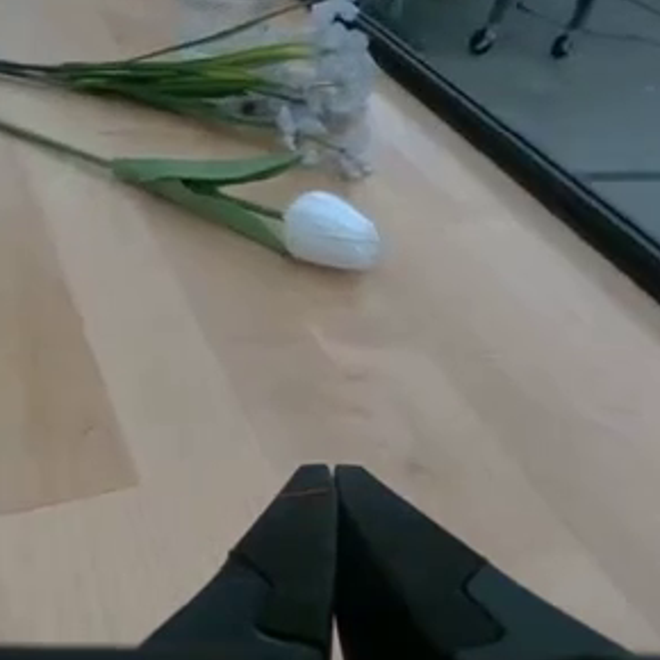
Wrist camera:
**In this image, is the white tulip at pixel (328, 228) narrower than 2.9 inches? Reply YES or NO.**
YES.

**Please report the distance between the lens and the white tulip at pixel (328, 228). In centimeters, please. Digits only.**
33.8

